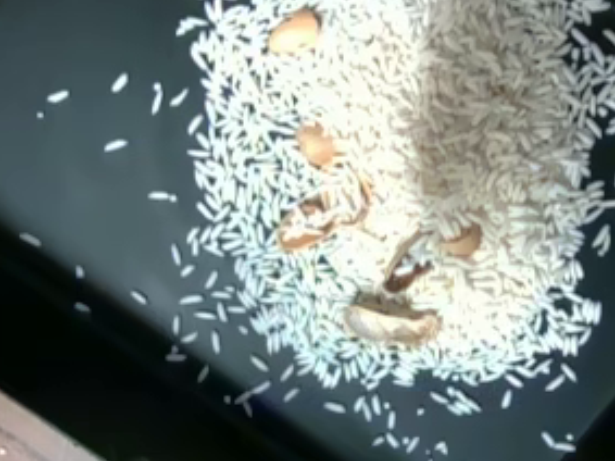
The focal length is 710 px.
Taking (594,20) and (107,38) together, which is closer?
(594,20)

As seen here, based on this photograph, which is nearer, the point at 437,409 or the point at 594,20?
the point at 594,20

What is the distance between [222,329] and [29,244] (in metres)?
0.064

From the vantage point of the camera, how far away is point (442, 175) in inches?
7.84

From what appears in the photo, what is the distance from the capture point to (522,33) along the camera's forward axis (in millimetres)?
191

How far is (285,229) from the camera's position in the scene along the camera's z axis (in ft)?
0.692

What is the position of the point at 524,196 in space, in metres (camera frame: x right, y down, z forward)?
(0.063, -0.010, 0.197)

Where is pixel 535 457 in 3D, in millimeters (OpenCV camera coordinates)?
(72, 72, 214)

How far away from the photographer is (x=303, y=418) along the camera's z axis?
0.223m

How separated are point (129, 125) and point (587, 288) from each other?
0.471ft

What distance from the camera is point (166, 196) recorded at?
8.51 inches

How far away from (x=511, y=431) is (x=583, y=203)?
0.245 ft

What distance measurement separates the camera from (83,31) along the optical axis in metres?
0.211

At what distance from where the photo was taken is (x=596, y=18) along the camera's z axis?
0.617ft

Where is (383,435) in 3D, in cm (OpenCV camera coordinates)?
(2.4, 6.5, 22.0)

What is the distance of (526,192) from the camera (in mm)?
197

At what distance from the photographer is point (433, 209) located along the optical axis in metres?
0.201

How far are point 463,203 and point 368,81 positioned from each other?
0.044m

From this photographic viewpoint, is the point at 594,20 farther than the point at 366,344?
No

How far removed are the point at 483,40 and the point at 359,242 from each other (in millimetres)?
67

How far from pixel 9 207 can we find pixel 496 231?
14.6cm
